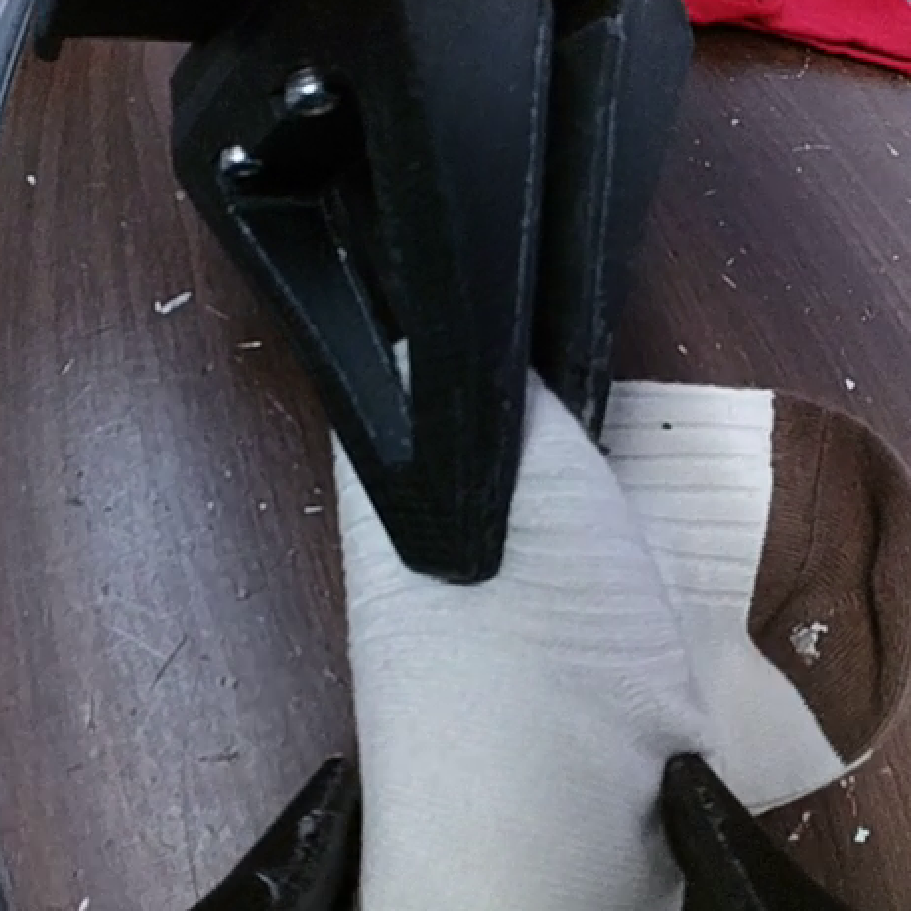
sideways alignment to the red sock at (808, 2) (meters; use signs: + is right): 0.126
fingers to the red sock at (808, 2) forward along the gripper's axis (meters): 0.209
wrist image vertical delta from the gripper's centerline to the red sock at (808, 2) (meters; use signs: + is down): -0.162
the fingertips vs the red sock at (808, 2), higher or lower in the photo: lower
